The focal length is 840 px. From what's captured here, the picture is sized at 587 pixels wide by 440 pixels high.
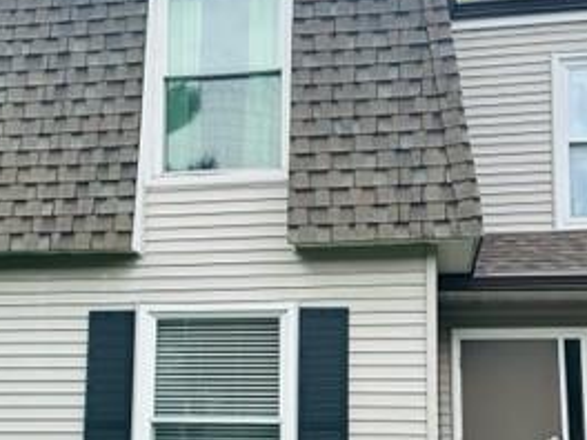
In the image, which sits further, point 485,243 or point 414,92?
point 485,243

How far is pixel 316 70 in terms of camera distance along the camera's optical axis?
570 centimetres

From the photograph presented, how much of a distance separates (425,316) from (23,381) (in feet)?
8.82

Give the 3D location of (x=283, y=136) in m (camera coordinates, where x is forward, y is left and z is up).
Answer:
(5.73, 0.08, 0.55)

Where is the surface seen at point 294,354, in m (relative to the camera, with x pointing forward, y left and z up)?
(5.26, 0.00, -0.85)

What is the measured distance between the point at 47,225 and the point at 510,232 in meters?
4.01

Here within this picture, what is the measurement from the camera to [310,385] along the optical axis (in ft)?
17.0

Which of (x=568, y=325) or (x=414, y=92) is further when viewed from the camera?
(x=568, y=325)

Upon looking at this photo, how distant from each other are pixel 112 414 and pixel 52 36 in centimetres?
275

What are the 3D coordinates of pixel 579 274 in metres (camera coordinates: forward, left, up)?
(6.59, -2.20, -0.43)

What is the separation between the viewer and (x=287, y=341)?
5292 mm

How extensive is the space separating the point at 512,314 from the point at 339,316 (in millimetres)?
2478

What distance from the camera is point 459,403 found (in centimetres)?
710

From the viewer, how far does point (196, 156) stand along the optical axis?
5.80 metres

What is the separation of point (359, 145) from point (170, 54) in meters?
1.56

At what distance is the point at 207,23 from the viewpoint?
604cm

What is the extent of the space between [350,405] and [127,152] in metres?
2.23

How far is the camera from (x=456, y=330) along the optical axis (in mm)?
7236

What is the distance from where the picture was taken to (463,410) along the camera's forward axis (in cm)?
711

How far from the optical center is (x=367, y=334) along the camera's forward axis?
5265mm

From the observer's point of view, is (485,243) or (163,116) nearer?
(163,116)
